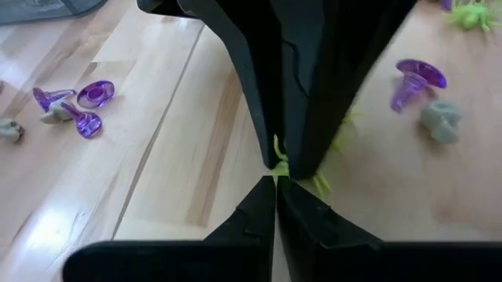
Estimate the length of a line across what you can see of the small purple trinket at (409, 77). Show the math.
True size ≈ 1.9 cm
Edges: (401, 60), (418, 93)
Size in the image = sqrt((418 - 401)^2 + (93 - 60)^2) = 37 px
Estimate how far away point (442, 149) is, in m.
0.11
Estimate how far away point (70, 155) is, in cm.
14.8
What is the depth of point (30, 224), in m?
0.13
